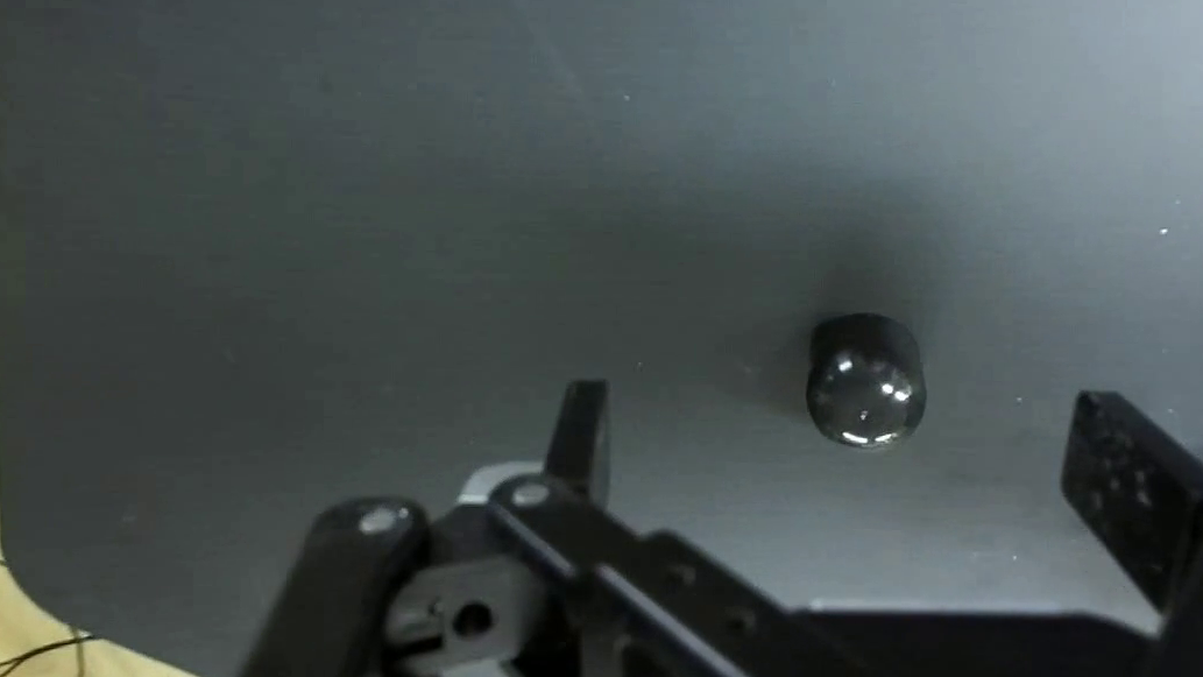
Is the black lid narrower than a width of 100mm?
yes

Does the black lid have to shift right or left so it's in the horizontal middle of the photo?
left

